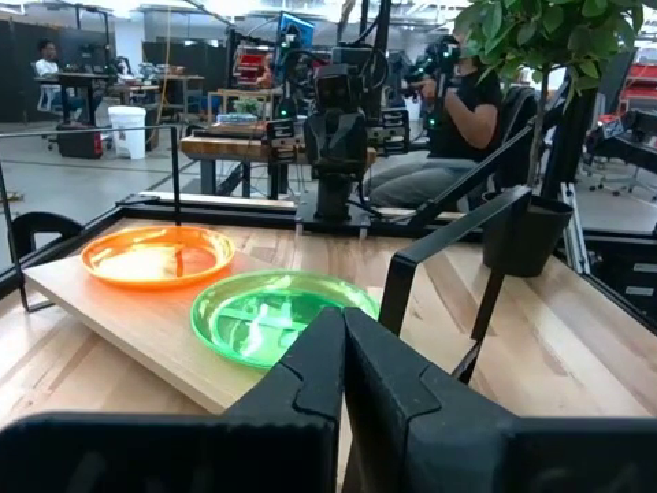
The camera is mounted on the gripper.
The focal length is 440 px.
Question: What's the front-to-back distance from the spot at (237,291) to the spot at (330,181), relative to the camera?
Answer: About 12.2in

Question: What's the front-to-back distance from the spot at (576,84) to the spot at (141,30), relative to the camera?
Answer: About 155.9in

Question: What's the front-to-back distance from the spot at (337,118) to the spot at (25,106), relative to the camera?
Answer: About 153.2in

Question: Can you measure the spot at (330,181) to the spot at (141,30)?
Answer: About 188.3in

